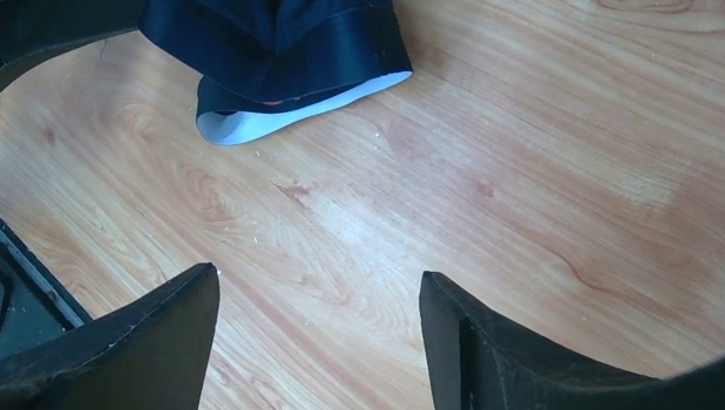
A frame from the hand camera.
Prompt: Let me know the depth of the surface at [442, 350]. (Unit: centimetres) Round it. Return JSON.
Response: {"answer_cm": 11}

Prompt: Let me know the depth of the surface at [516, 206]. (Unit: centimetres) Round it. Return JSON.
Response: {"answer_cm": 24}

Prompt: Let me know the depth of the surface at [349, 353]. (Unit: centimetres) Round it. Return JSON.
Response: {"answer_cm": 29}

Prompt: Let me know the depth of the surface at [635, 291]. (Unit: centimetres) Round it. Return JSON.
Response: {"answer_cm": 22}

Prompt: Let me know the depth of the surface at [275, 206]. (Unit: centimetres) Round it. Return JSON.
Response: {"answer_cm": 31}

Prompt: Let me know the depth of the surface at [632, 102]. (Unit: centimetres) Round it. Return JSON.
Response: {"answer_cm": 21}

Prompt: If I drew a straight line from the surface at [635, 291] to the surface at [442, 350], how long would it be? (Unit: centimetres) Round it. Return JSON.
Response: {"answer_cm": 14}

